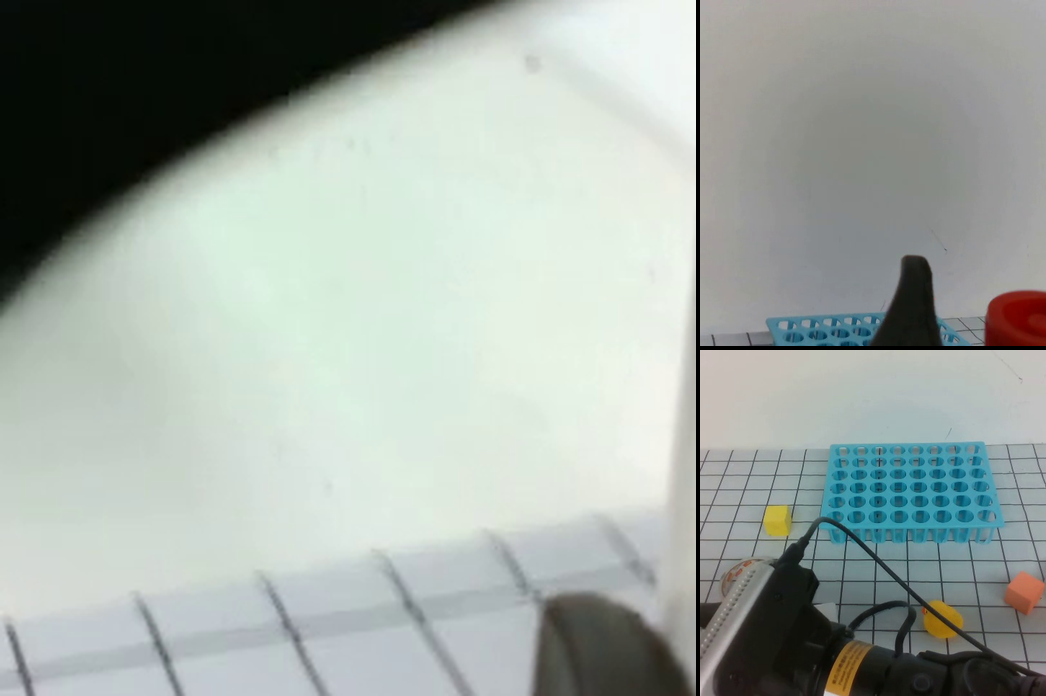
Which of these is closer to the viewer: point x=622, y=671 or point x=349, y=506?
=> Point x=622, y=671 is in front.
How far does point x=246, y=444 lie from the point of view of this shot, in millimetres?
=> Its depth is about 550 millimeters.
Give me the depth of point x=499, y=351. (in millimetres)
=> It's 629 millimeters away.
